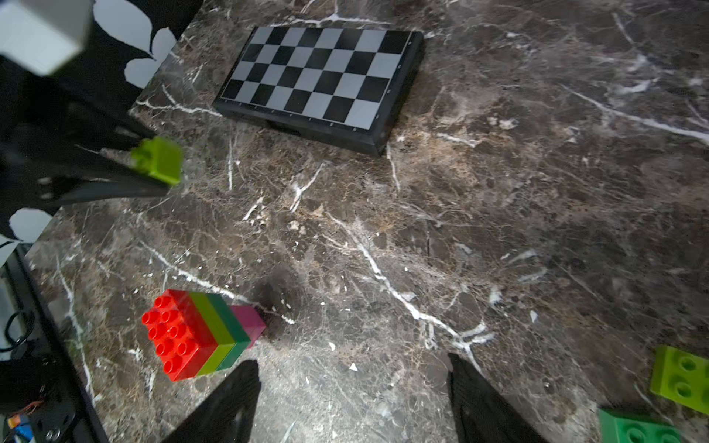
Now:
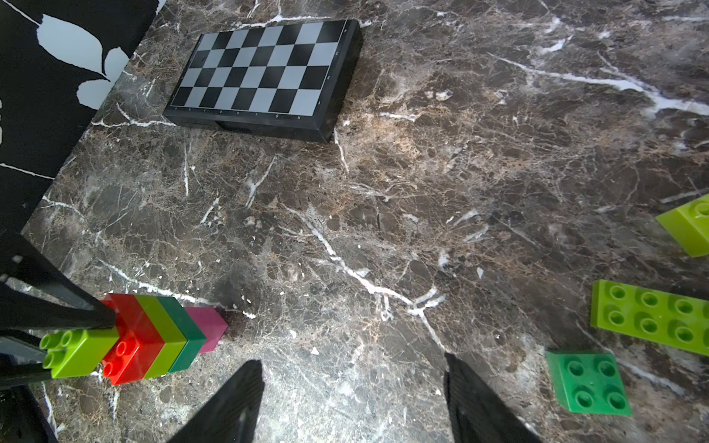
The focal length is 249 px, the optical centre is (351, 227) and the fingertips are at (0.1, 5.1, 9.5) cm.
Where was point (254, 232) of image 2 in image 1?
[297, 237]
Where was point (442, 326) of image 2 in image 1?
[488, 364]
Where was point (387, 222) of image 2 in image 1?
[437, 248]
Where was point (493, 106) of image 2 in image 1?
[562, 143]
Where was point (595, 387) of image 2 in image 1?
out of view
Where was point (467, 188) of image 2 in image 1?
[526, 226]
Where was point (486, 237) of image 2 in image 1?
[543, 281]
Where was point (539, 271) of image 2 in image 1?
[598, 325]
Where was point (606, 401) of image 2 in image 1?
out of view
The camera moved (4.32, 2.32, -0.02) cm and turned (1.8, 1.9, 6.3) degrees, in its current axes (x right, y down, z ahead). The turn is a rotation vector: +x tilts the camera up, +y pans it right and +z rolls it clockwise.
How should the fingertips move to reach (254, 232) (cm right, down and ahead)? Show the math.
Match in image 1: (297, 237)
Lens distortion: small
With the camera's turn undone = (297, 237) rotated by (-1.8, -1.9, -6.3) degrees = (290, 251)
Disparity in x = 290 − 254 = 36 px
Pixels from centre = 290 − 351 = -61 px
Depth = (focal length × move right − pixels from centre × move ahead) ÷ disparity = (249 × 4.32 − (-61) × (-0.02)) ÷ 36 = (1075.68 − 1.22) ÷ 36 = 1074.46 ÷ 36 = 29.8 cm
Right of the camera = (x − centre x) × depth ÷ focal length = (254 − 351) × 29.8 ÷ 249 = -11.6 cm
Down from the camera = (y − centre y) × depth ÷ focal length = (232 − 227) × 29.8 ÷ 249 = 0.6 cm
From the fingertips = (right, down, depth) − fingertips = (-11.6, 0.6, 29.8) − (0.1, 5.1, 9.5) = (-11.7, -4.5, 20.3) cm
If I closed now, would that point be between the fingertips? no
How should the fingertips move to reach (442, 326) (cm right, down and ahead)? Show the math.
Match in image 1: (488, 364)
Lens distortion: small
With the camera's turn undone = (488, 364) rotated by (-1.8, -1.9, -6.3) degrees = (494, 356)
Disparity in x = 494 − 442 = 52 px
Pixels from centre = 494 − 351 = 143 px
Depth = (focal length × move right − pixels from centre × move ahead) ÷ disparity = (249 × 4.32 − 143 × (-0.02)) ÷ 52 = (1075.68 − (-2.86)) ÷ 52 = 1078.54 ÷ 52 = 20.7 cm
Right of the camera ≈ 7.6 cm
Down from the camera ≈ 7.7 cm
From the fingertips = (right, down, depth) − fingertips = (7.6, 7.7, 20.7) − (0.1, 5.1, 9.5) = (7.5, 2.6, 11.2) cm
If I closed now, would that point be between the fingertips? no
